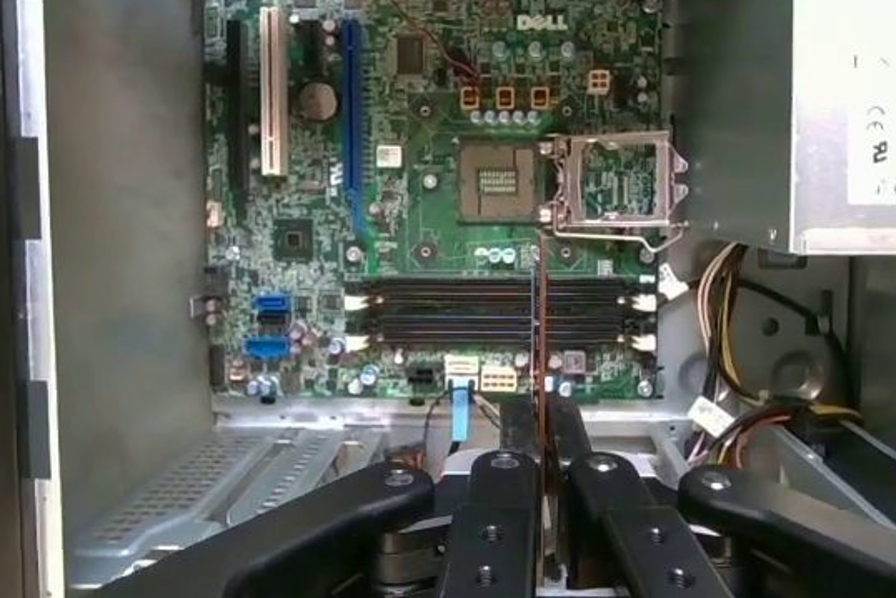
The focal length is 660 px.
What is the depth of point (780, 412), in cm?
31.0
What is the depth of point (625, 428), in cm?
36.0
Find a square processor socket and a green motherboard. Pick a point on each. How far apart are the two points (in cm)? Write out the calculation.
Square processor socket: pixel (497, 172), depth ≈ 34.9 cm
Green motherboard: pixel (408, 184), depth ≈ 35.1 cm
Difference in the image plane ≈ 4.7 cm
Depth difference = 35.1 - 34.9 = 0.2 cm
Total distance = √(difference in the image plane² + depth difference²) = √(4.7² + 0.2²) = 4.7 cm
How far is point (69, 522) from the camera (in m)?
0.246
